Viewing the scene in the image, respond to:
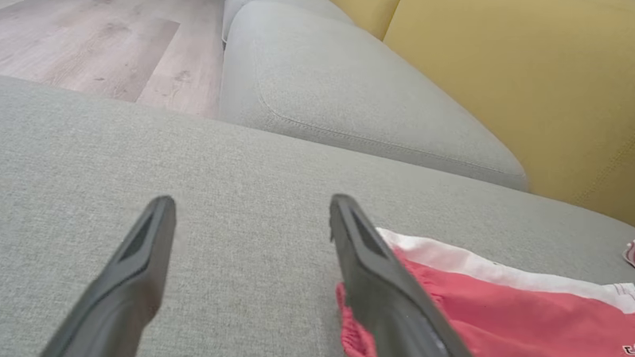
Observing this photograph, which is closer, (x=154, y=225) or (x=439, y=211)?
(x=154, y=225)

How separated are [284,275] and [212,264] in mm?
49

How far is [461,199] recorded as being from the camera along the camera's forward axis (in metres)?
0.468

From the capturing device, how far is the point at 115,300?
6.7cm

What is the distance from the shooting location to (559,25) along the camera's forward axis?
892mm

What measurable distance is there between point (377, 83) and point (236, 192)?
605 millimetres

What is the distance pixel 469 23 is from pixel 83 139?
114.1 cm

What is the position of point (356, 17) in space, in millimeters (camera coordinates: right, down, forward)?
(189, -796, 1976)

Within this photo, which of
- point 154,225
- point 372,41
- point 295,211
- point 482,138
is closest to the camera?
point 154,225

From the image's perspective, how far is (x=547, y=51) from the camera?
899mm

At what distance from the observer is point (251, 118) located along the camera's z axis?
663mm

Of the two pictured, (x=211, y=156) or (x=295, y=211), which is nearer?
(x=295, y=211)

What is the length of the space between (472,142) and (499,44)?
39.9cm

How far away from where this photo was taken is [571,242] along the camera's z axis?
0.474 meters

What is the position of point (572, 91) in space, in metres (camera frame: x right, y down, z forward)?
(0.484, -0.167, 0.823)

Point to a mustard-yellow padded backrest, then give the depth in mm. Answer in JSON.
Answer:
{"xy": [536, 72], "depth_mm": 909}

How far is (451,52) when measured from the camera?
3.994 feet

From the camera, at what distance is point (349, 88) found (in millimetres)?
763
